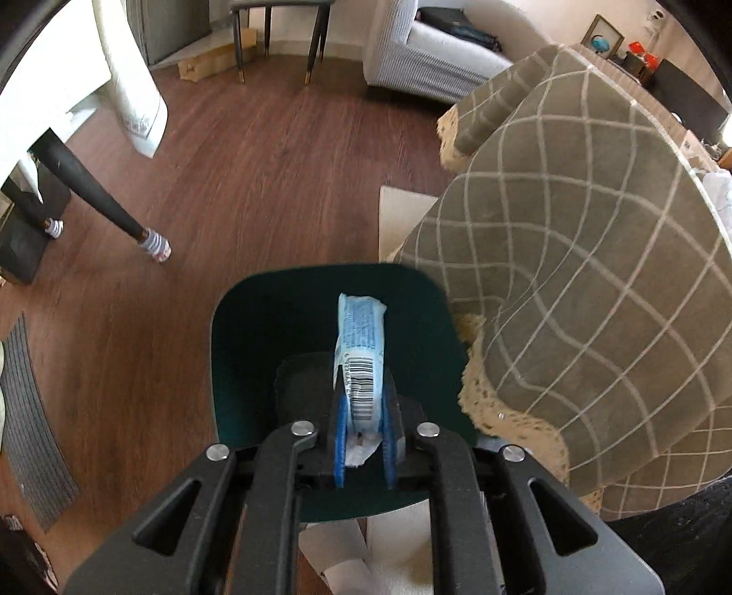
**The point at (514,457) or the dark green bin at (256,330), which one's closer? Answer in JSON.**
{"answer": "point at (514,457)"}

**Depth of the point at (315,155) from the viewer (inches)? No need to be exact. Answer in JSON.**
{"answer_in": 28}

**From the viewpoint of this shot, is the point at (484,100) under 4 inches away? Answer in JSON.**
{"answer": false}

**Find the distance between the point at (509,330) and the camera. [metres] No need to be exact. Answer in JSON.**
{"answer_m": 0.17}

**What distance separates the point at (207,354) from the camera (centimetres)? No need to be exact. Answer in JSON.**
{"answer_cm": 46}

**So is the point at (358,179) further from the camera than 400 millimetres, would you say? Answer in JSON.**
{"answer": true}

